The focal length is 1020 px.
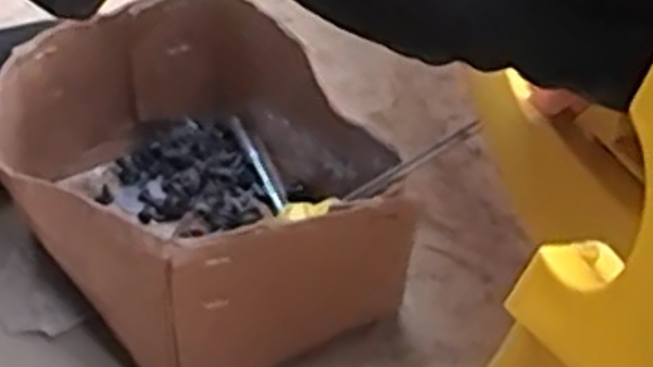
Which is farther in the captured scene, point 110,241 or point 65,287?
point 65,287

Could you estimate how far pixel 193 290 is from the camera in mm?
440

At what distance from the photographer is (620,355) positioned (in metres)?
0.12

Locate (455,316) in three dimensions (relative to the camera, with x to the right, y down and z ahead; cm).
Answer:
(6.7, 6.9, 53.5)

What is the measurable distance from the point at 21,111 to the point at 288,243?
0.20 metres

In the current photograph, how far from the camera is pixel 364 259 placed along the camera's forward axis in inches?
18.77

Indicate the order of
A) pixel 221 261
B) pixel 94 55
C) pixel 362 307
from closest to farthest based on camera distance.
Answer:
pixel 221 261
pixel 362 307
pixel 94 55

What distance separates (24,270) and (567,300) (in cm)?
45.1

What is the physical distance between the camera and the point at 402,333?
20.58 inches

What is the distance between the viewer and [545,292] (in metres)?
0.14

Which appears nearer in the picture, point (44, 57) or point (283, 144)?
point (44, 57)

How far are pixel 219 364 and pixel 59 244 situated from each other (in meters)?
0.09

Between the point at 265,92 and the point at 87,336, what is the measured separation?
17.4cm

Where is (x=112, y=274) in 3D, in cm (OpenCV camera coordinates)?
(-9.4, 4.0, 45.1)

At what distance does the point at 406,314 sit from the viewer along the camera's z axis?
20.90 inches

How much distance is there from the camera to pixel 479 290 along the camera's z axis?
1.809ft

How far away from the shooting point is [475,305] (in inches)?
21.34

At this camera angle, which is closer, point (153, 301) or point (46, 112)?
point (153, 301)

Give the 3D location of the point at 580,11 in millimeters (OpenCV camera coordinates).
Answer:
(52, -35, 210)

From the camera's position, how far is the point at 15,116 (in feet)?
1.79

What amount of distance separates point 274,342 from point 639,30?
0.31m

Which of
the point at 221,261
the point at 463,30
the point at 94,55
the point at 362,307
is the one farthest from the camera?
the point at 94,55

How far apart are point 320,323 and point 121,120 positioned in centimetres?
18.5
